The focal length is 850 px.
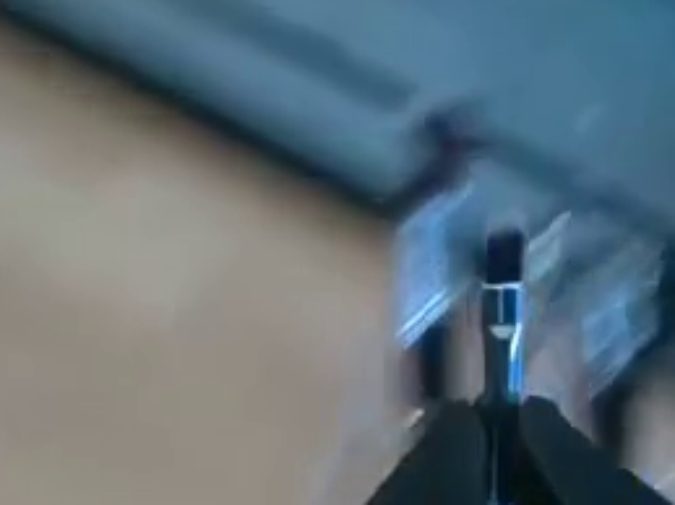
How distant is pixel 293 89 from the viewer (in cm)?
187.9

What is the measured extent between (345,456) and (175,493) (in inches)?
2.51

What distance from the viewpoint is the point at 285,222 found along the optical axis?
0.40 m

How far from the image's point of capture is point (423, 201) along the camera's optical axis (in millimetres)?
269

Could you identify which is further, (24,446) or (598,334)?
(598,334)

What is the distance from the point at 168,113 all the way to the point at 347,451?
0.20m

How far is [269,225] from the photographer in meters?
0.39

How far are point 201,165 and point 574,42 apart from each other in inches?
87.96

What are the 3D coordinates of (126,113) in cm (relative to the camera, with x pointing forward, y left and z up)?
(42.6, 10.1, 6.6)

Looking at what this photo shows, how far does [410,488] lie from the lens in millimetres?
76

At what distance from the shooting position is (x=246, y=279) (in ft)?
1.21

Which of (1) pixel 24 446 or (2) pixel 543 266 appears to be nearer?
(1) pixel 24 446

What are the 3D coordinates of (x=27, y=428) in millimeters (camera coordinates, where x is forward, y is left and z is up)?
(302, 107, -62)

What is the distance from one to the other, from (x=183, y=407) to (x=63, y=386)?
0.04 meters

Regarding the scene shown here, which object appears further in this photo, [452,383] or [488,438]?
[452,383]

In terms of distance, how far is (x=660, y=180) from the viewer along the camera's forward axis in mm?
2080

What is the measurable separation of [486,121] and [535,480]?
6.692 ft

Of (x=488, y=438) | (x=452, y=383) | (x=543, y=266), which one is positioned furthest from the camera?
(x=543, y=266)

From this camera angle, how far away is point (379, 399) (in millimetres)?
340

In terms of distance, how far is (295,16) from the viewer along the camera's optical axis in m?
2.16

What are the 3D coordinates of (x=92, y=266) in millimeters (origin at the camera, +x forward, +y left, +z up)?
(357, 99, -7)

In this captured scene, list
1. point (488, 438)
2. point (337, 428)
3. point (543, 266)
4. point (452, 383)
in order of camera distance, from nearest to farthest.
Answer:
point (488, 438) → point (452, 383) → point (337, 428) → point (543, 266)

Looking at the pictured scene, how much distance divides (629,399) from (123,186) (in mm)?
246
